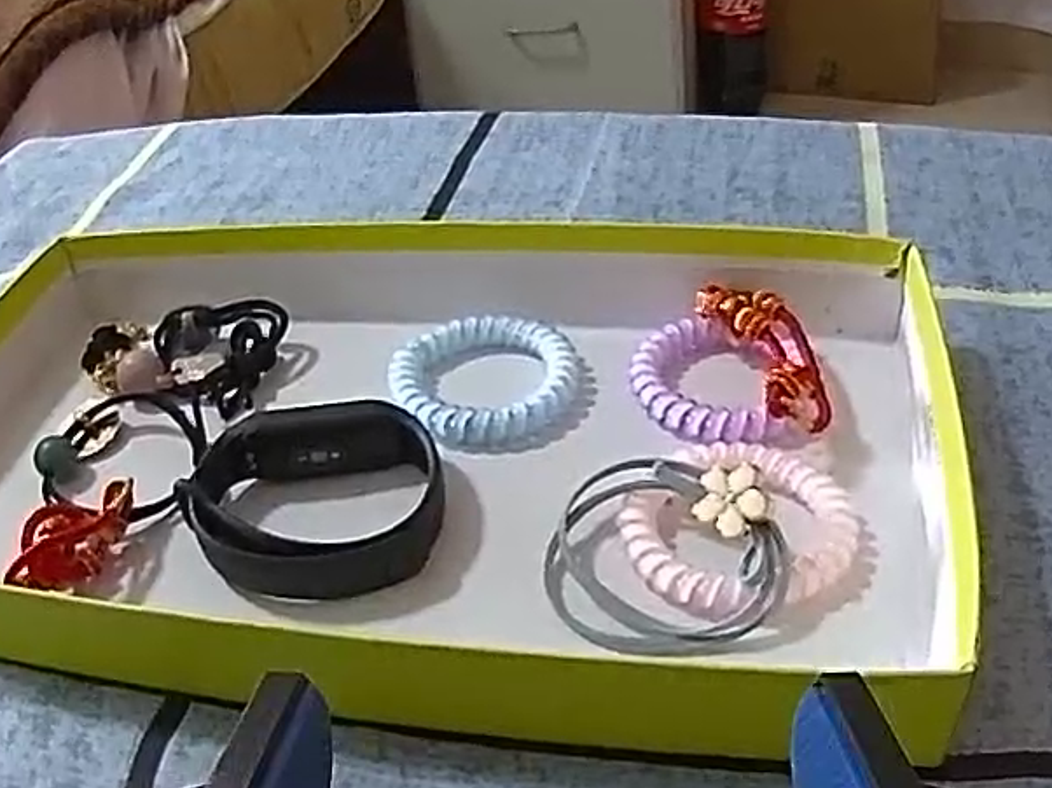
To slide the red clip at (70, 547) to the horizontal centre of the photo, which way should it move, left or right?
right

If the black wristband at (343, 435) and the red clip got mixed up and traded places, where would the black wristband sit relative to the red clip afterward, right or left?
left

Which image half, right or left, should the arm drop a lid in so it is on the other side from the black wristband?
right

